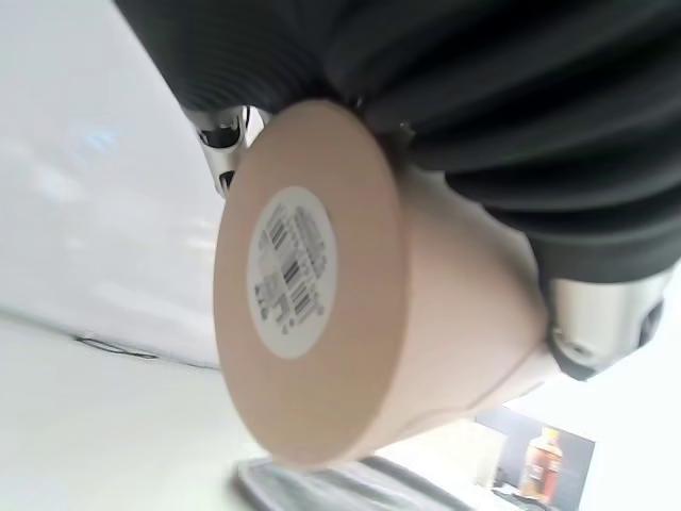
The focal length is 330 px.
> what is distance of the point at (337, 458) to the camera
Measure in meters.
around 0.071 meters
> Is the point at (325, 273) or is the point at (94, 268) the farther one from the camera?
the point at (94, 268)
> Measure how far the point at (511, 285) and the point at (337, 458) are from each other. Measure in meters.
around 0.055 meters
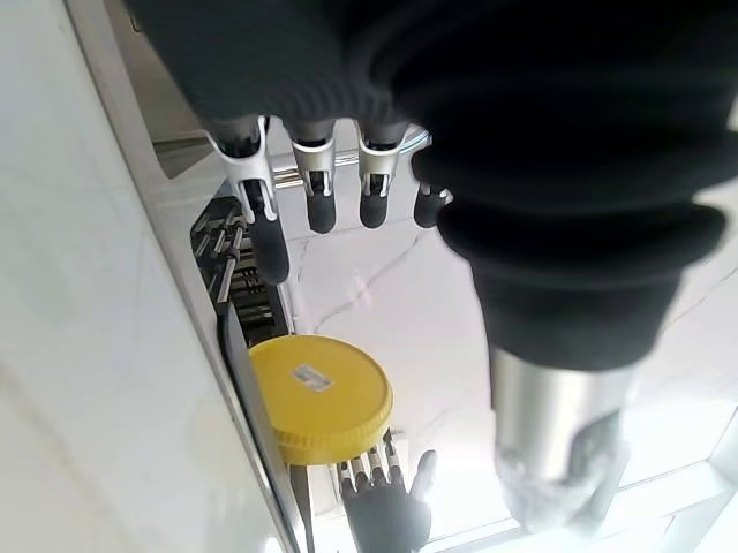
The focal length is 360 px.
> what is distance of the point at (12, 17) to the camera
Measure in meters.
around 0.066 meters
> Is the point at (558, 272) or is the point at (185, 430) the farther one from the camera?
the point at (185, 430)
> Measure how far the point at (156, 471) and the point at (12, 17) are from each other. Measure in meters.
around 0.109 meters
